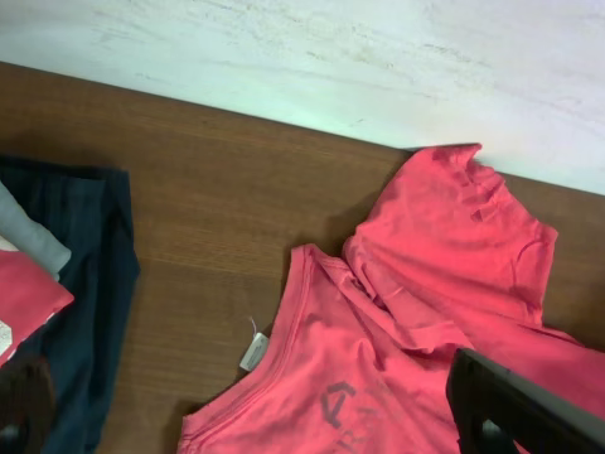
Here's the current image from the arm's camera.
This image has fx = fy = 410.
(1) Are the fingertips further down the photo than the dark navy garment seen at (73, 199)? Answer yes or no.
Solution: yes
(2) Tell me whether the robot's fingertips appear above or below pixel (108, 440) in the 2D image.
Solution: above
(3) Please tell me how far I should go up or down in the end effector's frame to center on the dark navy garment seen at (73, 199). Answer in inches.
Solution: down 1.4 inches
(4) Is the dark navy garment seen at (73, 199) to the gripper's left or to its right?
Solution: left
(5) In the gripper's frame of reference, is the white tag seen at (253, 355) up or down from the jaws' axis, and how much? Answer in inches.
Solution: down 6.9 inches
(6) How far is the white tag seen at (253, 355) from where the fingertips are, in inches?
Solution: about 10.2 inches
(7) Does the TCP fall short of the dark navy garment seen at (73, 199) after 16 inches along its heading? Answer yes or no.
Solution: no
